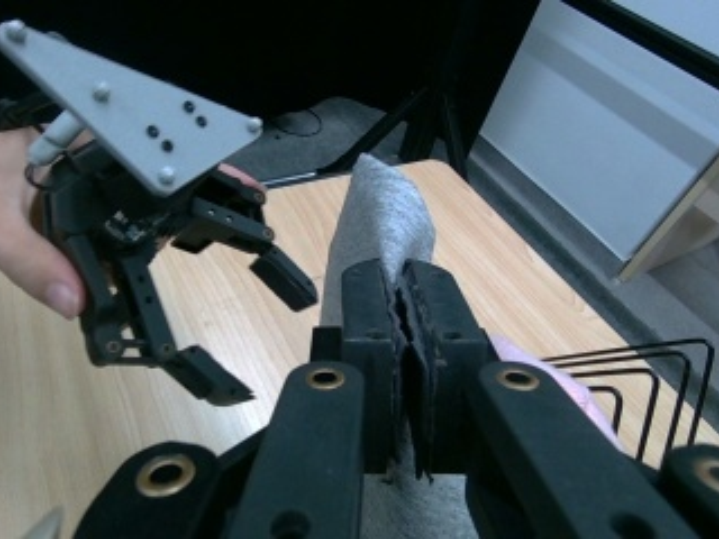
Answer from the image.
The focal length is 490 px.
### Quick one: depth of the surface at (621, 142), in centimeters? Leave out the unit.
140.7

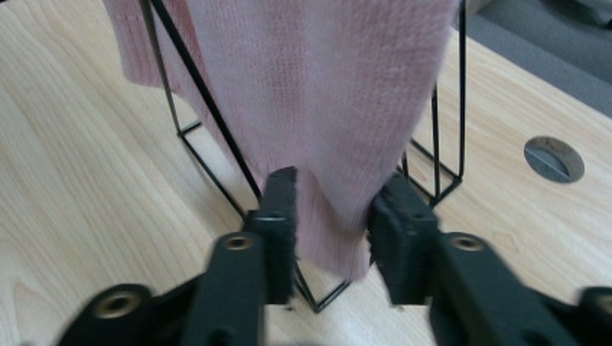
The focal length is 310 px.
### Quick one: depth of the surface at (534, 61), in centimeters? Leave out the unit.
118.2

